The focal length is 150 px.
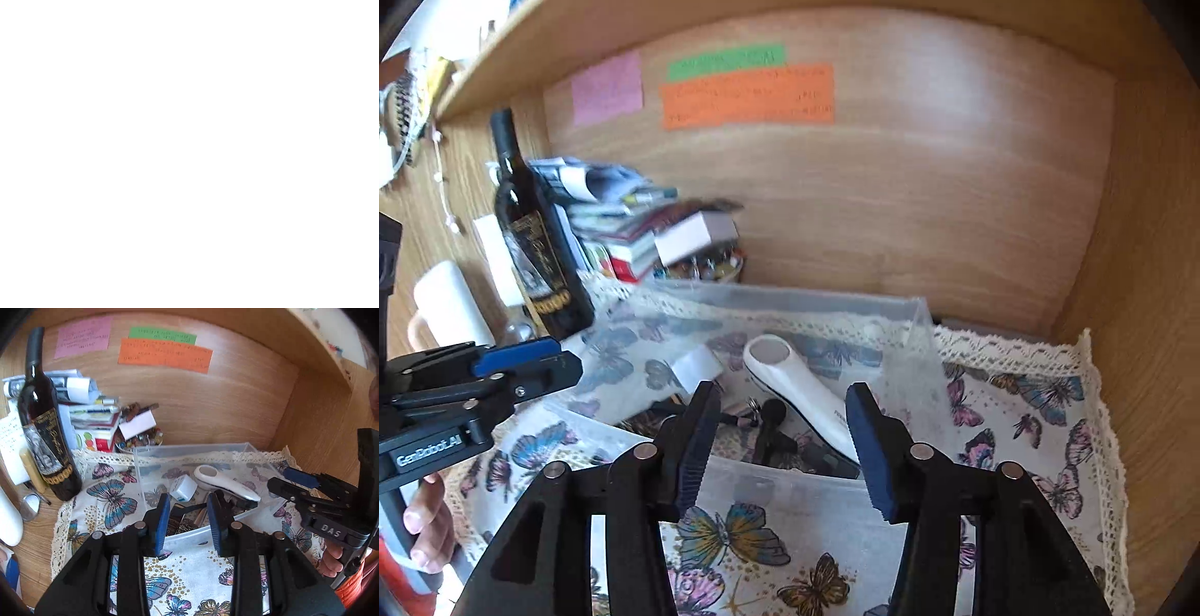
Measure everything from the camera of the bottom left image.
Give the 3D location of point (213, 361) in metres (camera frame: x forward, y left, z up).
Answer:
(0.280, -0.055, 0.233)

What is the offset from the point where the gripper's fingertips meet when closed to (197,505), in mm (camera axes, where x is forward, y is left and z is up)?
(100, -13, -38)

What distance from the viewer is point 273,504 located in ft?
0.634

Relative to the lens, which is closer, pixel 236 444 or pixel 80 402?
pixel 80 402

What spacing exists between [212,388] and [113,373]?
239 mm

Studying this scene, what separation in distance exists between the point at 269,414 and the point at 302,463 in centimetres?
19.3

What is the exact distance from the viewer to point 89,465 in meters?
0.237

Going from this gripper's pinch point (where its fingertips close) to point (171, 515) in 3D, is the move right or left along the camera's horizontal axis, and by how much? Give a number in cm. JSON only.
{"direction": "left", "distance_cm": 2.8}

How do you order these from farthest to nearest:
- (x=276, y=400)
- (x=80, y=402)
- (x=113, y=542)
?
(x=276, y=400) > (x=80, y=402) > (x=113, y=542)

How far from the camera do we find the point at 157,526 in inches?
2.95

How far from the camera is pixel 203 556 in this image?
176 mm

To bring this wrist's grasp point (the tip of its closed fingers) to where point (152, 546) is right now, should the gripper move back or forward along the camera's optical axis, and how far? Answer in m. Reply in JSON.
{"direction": "back", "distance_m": 0.067}

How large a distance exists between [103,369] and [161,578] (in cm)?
39.2

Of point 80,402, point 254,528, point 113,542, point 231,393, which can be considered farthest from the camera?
point 231,393

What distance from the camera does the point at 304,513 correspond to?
89mm

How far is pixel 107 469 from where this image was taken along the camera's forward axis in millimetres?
244

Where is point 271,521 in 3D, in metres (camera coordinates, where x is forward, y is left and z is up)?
(0.243, -0.164, -0.123)

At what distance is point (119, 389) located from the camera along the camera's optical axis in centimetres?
27.2

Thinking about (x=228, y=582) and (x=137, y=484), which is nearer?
(x=228, y=582)

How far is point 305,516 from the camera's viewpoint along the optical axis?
0.285 feet

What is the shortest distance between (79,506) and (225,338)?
1.483ft

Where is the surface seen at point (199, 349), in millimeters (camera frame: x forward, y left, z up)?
(255, -22, 248)

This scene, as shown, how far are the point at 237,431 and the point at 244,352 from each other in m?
0.242

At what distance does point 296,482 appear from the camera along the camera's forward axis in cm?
16.5

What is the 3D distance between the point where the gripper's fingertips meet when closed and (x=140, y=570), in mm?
89

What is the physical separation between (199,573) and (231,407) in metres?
0.387

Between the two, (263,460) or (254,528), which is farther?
(263,460)
